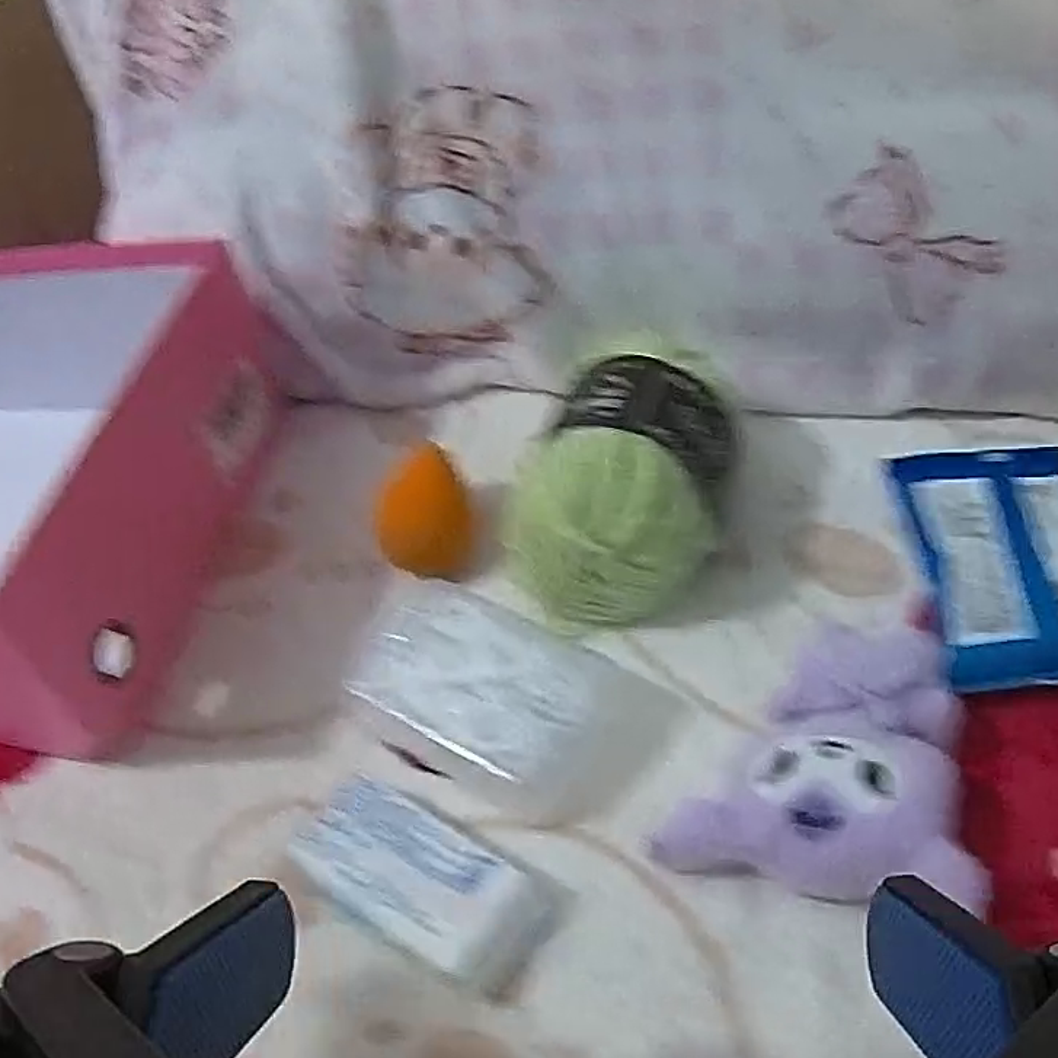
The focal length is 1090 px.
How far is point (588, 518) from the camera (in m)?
0.347
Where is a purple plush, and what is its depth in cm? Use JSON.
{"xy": [822, 788], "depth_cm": 30.6}
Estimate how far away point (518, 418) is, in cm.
44.8
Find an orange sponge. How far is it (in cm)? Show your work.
Position in the image: (422, 507)
Edges: (426, 441), (426, 578)
Size in the image = 578 − 441 = 137 px
Actual size ≈ 5.1 cm
Depth = focal length × actual size ÷ size in the image = 1090 × 5.1 ÷ 137 = 40.6 cm
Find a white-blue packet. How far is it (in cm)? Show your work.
Position in the image: (422, 882)
Edges: (385, 939), (456, 825)
Size in the image = √((456 − 385)² + (939 − 825)²) = 134 px
Actual size ≈ 4.2 cm
Depth = focal length × actual size ÷ size in the image = 1090 × 4.2 ÷ 134 = 34.2 cm
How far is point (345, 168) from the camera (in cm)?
41.2
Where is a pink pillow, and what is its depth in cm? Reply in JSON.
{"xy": [735, 38], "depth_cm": 36.3}
